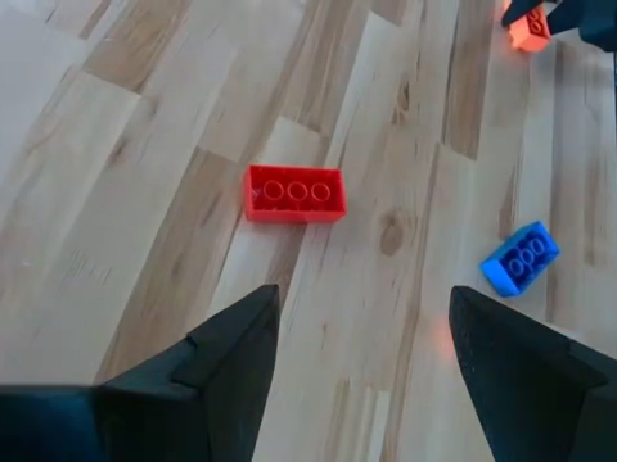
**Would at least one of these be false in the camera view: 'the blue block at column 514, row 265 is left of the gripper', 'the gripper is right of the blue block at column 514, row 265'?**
yes

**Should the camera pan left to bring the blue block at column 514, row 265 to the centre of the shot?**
no

